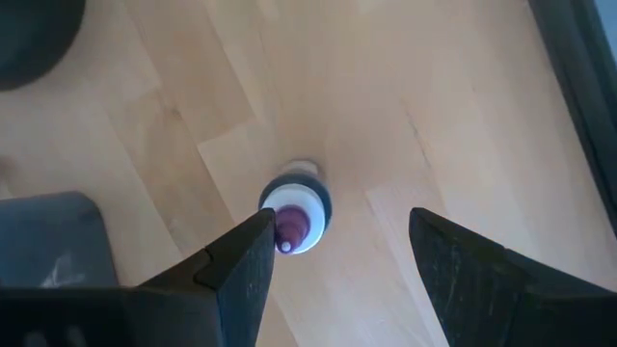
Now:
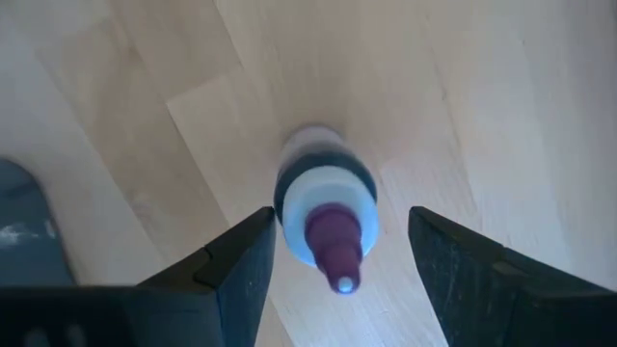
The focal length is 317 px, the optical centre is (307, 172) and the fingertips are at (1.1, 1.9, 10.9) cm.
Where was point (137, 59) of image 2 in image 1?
[178, 116]
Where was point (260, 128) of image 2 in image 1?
[267, 162]
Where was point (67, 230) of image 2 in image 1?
[117, 250]
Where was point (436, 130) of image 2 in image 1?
[409, 159]
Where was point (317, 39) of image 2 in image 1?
[310, 93]
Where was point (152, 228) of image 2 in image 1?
[184, 247]
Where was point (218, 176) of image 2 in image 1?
[235, 201]
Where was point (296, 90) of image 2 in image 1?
[294, 131]
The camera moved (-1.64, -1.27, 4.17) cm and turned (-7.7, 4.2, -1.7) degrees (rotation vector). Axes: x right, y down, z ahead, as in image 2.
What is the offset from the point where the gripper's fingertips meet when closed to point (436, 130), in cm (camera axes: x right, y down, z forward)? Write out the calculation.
Match in image 1: (409, 159)
Lens distortion: small
Without the rotation = (409, 159) rotated by (7.7, -4.2, 1.7) degrees = (386, 119)
Shift in x = 386 - 436 = -50 px
Pixels from centre = 386 - 307 = 79 px
Depth = (focal length * move right - pixels from centre * move ahead) / shift = (317 * (-1.64) - 79 * 4.17) / (-50) = (-519.88 - 329.43) / (-50) = -849.31 / (-50) = 17.0 cm
Right of the camera = (x - centre x) * depth / focal length = (436 - 307) * 17.0 / 317 = 6.9 cm
Down from the camera = (y - centre y) * depth / focal length = (130 - 172) * 17.0 / 317 = -2.3 cm
Offset = (right, down, depth) - fingertips = (6.9, -2.3, 17.0) - (1.1, 1.9, 10.9) = (5.8, -4.2, 6.1) cm
Would the fingertips close on that exact spot? no
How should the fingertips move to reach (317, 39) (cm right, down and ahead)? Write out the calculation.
Match in image 1: (310, 93)
Lens distortion: small
Without the rotation = (310, 93) rotated by (7.7, -4.2, 1.7) degrees = (289, 45)
Shift in x = 289 - 317 = -28 px
Pixels from centre = 289 - 307 = -18 px
Depth = (focal length * move right - pixels from centre * move ahead) / shift = (317 * (-1.64) - (-18) * 4.17) / (-28) = (-519.88 - (-75.06)) / (-28) = -444.82 / (-28) = 15.9 cm
Right of the camera = (x - centre x) * depth / focal length = (317 - 307) * 15.9 / 317 = 0.5 cm
Down from the camera = (y - centre y) * depth / focal length = (39 - 172) * 15.9 / 317 = -6.7 cm
Offset = (right, down, depth) - fingertips = (0.5, -6.7, 15.9) - (1.1, 1.9, 10.9) = (-0.6, -8.6, 5.0) cm
Would the fingertips close on that exact spot? no
